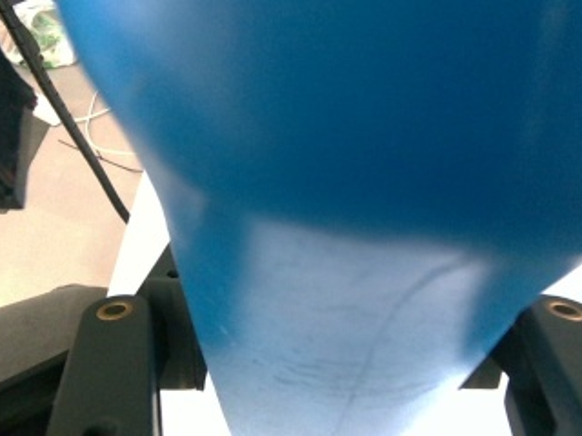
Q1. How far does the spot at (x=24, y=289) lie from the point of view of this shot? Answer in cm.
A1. The spot at (x=24, y=289) has a depth from the camera of 105.1 centimeters.

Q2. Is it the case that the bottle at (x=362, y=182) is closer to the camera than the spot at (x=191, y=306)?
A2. yep

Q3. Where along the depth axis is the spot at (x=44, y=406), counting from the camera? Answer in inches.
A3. The distance between the lens and the spot at (x=44, y=406) is 2.5 inches.

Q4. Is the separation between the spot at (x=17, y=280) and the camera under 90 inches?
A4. yep

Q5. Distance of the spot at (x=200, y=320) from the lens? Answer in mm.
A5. Seen from the camera, the spot at (x=200, y=320) lies at a depth of 70 millimeters.

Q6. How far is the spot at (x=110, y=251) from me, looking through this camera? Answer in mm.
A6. The spot at (x=110, y=251) lies at roughly 1150 millimeters from the camera.

